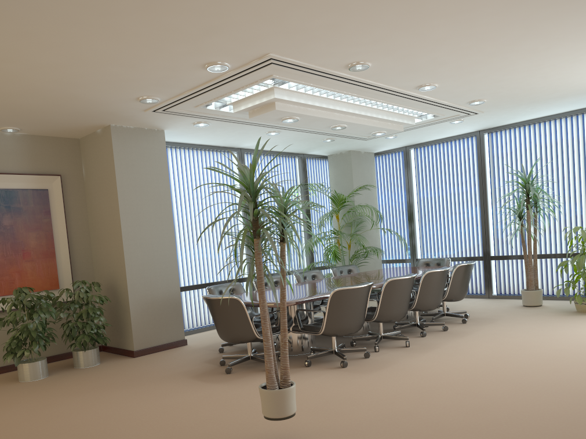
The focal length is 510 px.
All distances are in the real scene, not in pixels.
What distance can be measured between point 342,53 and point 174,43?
1.52 m

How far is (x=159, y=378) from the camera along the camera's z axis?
5.40m

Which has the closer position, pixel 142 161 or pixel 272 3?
pixel 272 3

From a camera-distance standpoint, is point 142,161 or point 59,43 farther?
point 142,161

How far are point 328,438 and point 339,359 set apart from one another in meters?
2.20

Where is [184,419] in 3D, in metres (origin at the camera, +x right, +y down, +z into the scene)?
(-0.88, 1.62, 4.02)

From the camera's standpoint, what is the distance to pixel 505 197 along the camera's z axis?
920cm

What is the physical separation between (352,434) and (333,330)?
186 cm

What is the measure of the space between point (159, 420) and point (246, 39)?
3.20 metres

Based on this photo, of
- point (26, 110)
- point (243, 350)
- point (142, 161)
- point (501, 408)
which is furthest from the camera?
point (142, 161)

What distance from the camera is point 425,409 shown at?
3.80 meters

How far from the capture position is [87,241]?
7.28 metres

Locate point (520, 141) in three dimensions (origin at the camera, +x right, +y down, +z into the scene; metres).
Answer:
(3.93, -1.34, 9.03)

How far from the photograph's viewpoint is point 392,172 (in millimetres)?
10829

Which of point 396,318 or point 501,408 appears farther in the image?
point 396,318

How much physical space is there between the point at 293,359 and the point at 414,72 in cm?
342

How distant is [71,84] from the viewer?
16.7 feet

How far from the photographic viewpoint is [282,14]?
12.9 ft

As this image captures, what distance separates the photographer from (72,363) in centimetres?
656

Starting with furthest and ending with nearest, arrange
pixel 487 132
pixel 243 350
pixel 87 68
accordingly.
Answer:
pixel 487 132, pixel 243 350, pixel 87 68

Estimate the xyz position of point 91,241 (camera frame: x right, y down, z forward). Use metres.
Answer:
(-2.88, 0.32, 7.30)

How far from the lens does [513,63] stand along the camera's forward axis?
18.4 feet

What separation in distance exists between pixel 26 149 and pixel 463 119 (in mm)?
6361
